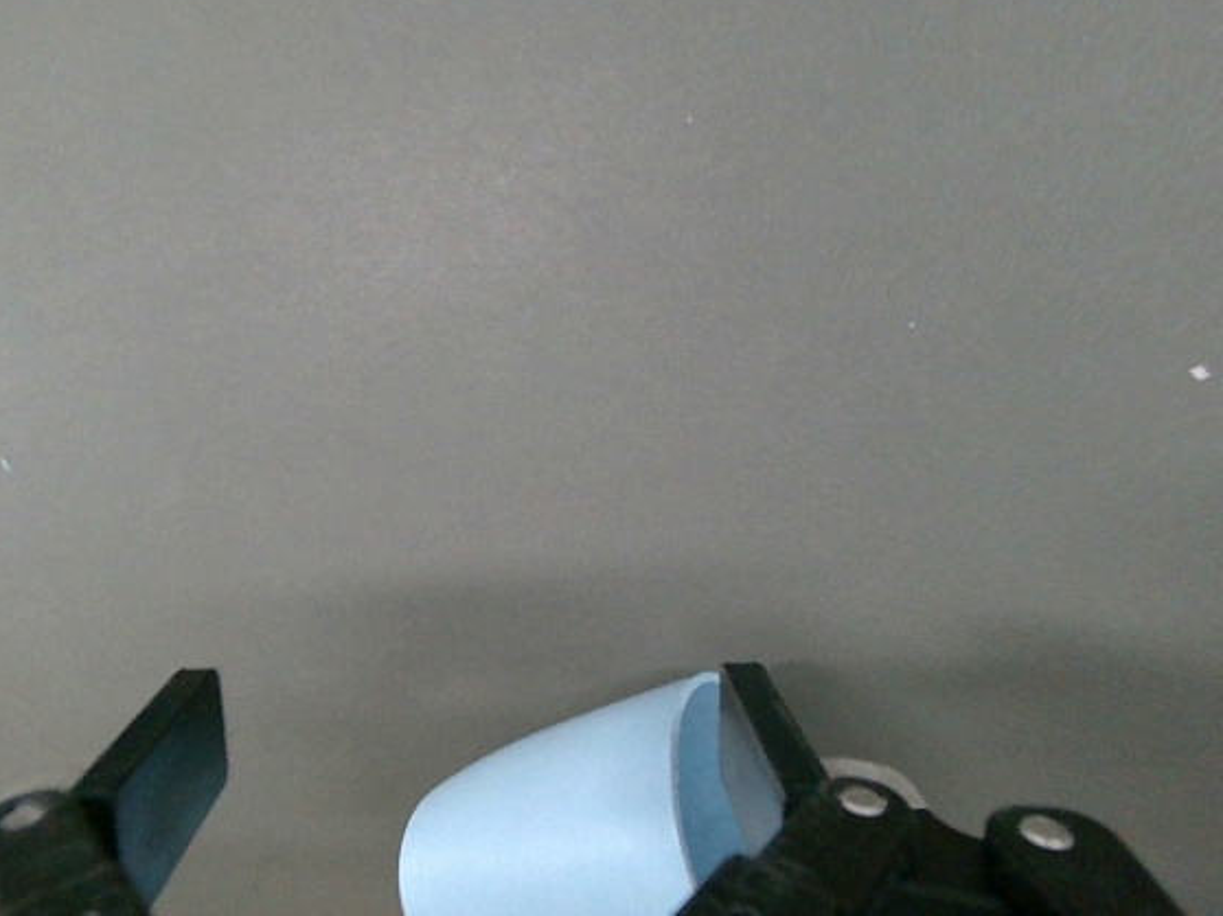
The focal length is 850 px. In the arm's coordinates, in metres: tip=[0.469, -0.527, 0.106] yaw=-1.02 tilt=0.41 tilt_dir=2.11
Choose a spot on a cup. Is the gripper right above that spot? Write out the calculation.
Cup: pixel (566, 807)
Going straight down, the gripper lands at: (639, 569)
Offset right in the picture ≈ 0.000 m
Offset up in the picture ≈ -0.044 m
Picture right, in the arm's axes = (cos(yaw), sin(yaw)) = (cos(-1.02), sin(-1.02)) = (0.523, -0.852)
Picture up, in the arm's axes = (-sin(yaw), cos(yaw)) = (0.852, 0.523)
Move = offset right · picture right + offset up · picture up = 0.000 · (0.523, -0.852) + (-0.044) · (0.852, 0.523) = (-0.037, -0.023) m
Goal = tip + move = (0.469, -0.527) + (-0.037, -0.023) = (0.432, -0.550) m
Distance to move = √((-0.037)² + (-0.023)²) = 0.044 m
Lined up (within 0.02 m)? 0.044 ≥ 0.02, so no
